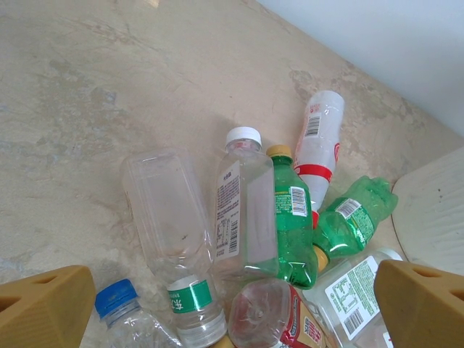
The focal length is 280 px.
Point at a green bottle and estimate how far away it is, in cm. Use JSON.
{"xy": [297, 255], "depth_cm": 27.1}
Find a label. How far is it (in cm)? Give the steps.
Position in the image: (351, 297)
Edges: (344, 274), (374, 316)
Span in the image = sqrt((374 - 344)^2 + (316 - 274)^2) = 52 px
Physical span: about 5.5 cm
Distance = focal length * physical span / span in the image = 280 * 5.5 / 52 = 29.6 cm
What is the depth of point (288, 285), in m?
0.233
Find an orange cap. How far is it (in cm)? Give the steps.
Position in the image: (276, 150)
Edges: (267, 150), (291, 151)
Span in the image = sqrt((291 - 267)^2 + (151 - 150)^2) = 24 px
Physical span: about 2.8 cm
Distance = focal length * physical span / span in the image = 280 * 2.8 / 24 = 32.7 cm
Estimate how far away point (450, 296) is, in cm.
6.6
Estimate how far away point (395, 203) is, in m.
0.364
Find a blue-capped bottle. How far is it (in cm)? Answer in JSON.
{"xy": [133, 328], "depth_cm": 20.9}
